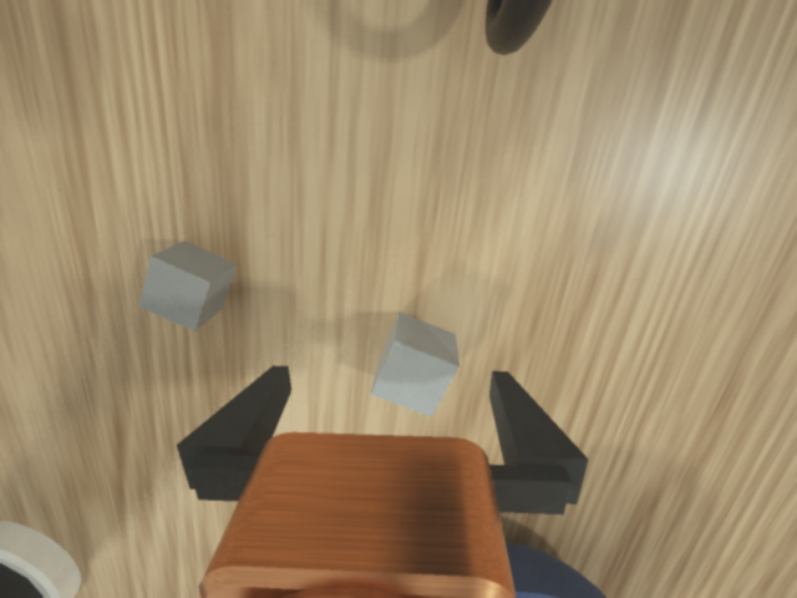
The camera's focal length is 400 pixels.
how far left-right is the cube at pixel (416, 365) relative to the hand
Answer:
0.010 m right
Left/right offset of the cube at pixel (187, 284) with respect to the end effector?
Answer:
0.088 m left
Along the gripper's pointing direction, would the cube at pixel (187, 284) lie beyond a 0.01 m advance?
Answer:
Yes
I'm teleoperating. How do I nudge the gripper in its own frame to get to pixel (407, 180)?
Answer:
0.005 m right / 0.067 m up / 0.052 m forward
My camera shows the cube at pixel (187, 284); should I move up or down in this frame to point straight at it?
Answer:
Up
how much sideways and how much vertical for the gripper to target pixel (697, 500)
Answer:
0.173 m right / 0.108 m down
